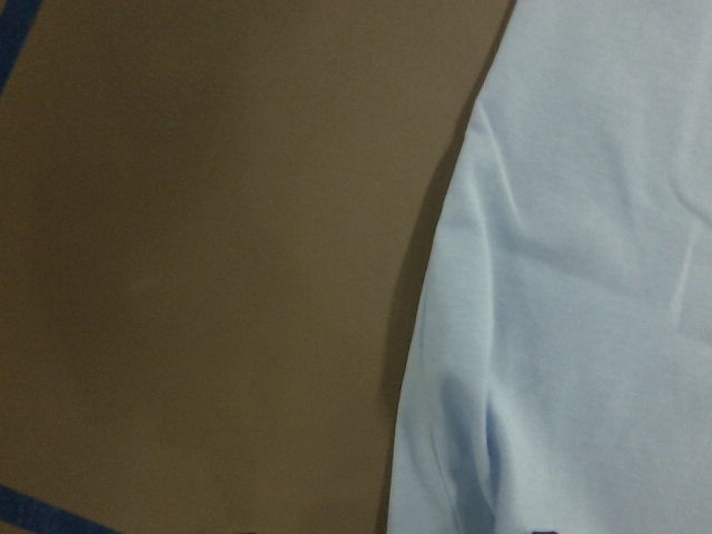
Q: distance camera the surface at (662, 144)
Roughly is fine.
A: 6 inches
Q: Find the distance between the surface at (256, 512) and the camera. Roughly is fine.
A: 6 inches
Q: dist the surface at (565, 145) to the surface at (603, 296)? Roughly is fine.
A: 2 inches
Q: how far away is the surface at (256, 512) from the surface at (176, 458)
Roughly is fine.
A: 1 inch
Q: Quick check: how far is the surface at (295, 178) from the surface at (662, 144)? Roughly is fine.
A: 5 inches
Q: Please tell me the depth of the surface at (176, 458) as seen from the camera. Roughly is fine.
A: 6 inches
